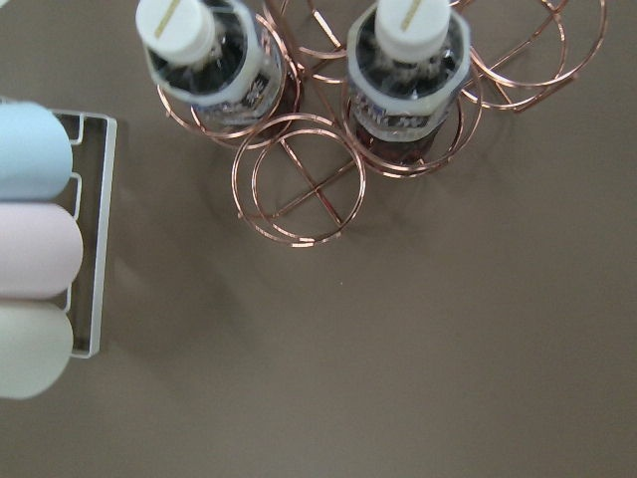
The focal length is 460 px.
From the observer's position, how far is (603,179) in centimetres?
39.8

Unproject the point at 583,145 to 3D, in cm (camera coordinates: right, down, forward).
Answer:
(22.8, -8.3, 39.8)

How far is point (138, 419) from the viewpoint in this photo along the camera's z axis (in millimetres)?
455

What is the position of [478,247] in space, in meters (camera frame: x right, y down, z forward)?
(0.142, 0.005, 0.412)

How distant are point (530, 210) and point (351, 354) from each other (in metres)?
0.20

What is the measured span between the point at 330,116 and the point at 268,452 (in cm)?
32.2

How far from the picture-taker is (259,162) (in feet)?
1.40

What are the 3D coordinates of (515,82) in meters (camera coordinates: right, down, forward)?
(0.169, -0.137, 0.398)

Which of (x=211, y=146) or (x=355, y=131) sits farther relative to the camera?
(x=211, y=146)

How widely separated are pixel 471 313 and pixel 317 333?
141 millimetres

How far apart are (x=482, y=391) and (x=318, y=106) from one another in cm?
29.8

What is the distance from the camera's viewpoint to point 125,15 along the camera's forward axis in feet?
1.41

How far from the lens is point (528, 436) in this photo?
0.42 meters

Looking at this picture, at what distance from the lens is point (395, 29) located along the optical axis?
0.22m

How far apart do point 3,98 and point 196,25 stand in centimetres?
31.8

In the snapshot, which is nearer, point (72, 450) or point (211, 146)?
point (211, 146)

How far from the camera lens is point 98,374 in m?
0.46

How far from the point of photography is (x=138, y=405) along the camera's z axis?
1.490 ft

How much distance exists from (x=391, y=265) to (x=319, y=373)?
122mm

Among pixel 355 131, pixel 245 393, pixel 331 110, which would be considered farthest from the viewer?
pixel 245 393

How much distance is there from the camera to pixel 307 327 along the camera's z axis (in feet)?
1.42

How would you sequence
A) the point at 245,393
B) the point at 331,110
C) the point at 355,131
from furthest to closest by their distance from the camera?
1. the point at 245,393
2. the point at 331,110
3. the point at 355,131
